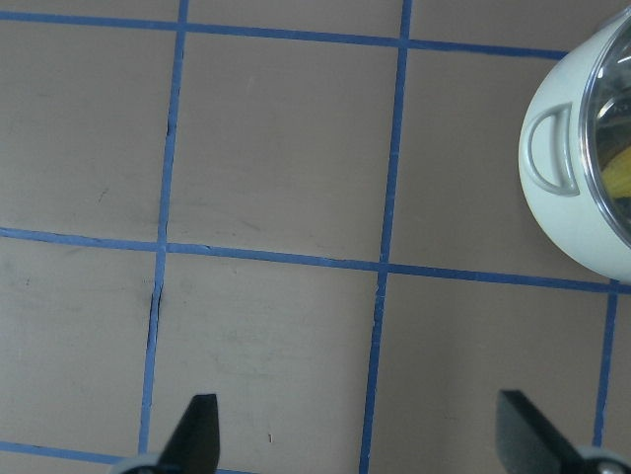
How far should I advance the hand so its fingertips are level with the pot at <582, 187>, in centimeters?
roughly 19.6 cm
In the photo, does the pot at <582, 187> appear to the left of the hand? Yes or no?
no
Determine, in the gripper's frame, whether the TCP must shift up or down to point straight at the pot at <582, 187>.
up
